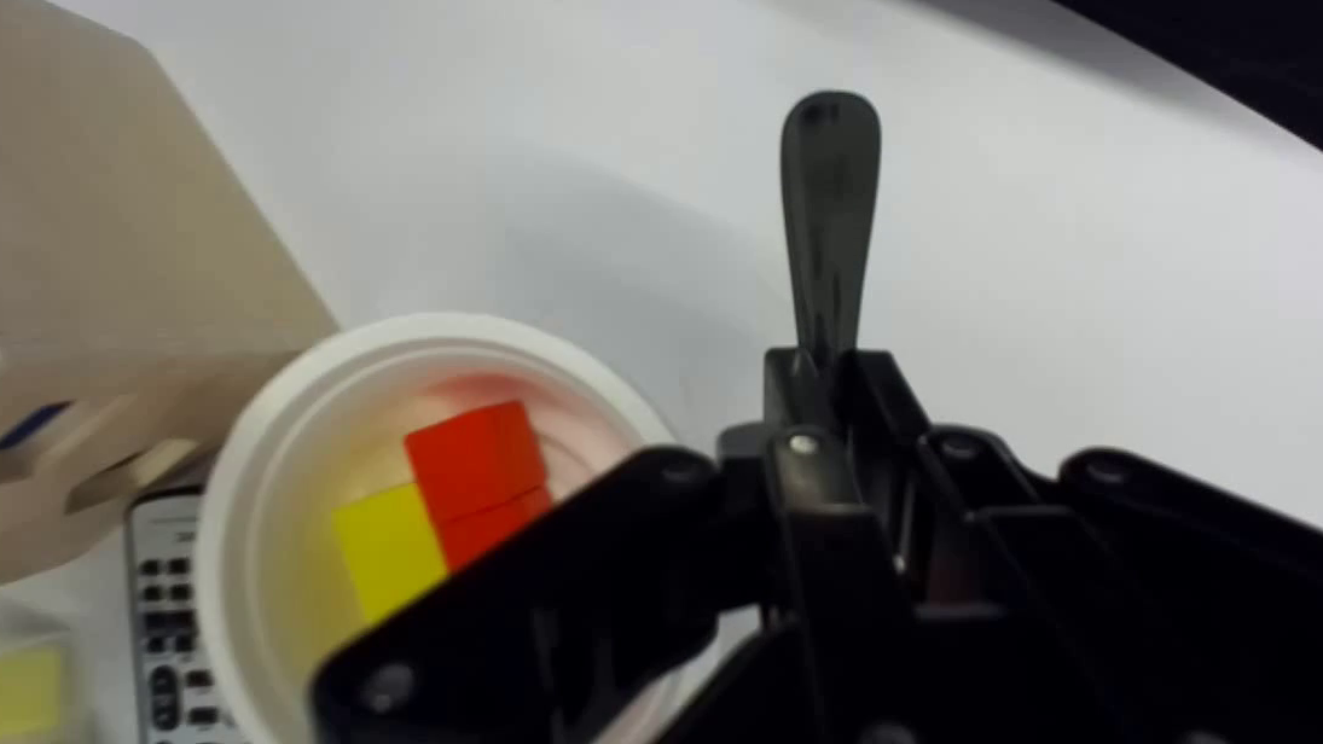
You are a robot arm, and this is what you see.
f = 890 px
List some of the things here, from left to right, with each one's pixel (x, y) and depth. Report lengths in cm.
1. remote control: [179, 703]; 29.4 cm
2. white bowl: [277, 597]; 25.6 cm
3. yellow block: [392, 553]; 27.2 cm
4. red block: [482, 459]; 27.4 cm

